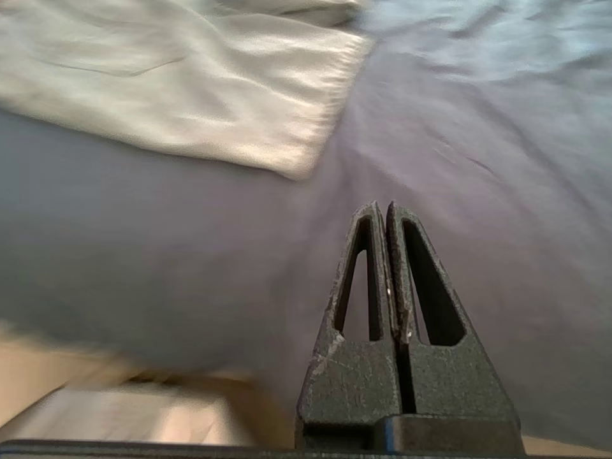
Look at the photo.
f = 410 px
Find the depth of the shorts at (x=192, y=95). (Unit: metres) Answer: 0.479 m.
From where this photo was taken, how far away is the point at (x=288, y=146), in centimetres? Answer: 41.8 cm.
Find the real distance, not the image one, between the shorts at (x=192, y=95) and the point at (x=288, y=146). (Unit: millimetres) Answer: 144 mm.
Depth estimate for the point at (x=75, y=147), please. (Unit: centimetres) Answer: 45.9 cm.
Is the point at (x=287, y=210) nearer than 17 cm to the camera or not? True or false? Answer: False.
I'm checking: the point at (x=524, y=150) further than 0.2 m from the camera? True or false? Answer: True.
